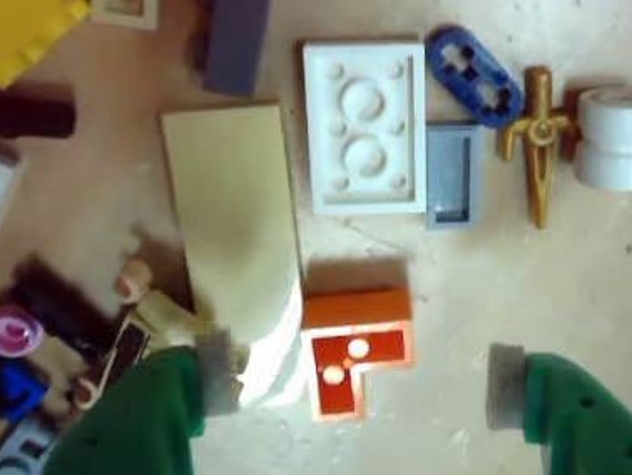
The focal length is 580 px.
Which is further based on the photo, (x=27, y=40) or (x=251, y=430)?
(x=251, y=430)

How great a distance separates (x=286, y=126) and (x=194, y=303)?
2.17 inches

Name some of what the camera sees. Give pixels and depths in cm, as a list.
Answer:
- blue link (477, 77): 14.7 cm
- small orange L-shaped Lego (351, 347): 16.5 cm

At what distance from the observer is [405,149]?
14.8 centimetres

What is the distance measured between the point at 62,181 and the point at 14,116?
0.064ft

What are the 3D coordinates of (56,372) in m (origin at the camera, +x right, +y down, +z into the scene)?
(-0.072, 0.037, 0.174)

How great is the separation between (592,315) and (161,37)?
0.478 ft

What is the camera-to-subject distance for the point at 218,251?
0.161 m

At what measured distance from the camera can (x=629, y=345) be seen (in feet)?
0.577

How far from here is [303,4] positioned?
0.145 m

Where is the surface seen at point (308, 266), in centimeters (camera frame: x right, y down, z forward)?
(-0.2, 0.8, 16.9)

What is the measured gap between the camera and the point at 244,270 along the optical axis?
0.162m

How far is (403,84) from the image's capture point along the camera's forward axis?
14.3 centimetres

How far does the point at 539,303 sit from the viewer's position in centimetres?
17.2

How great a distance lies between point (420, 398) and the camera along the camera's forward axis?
0.596 feet

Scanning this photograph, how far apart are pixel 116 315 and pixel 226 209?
4.6cm

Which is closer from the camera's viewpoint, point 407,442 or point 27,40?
point 27,40
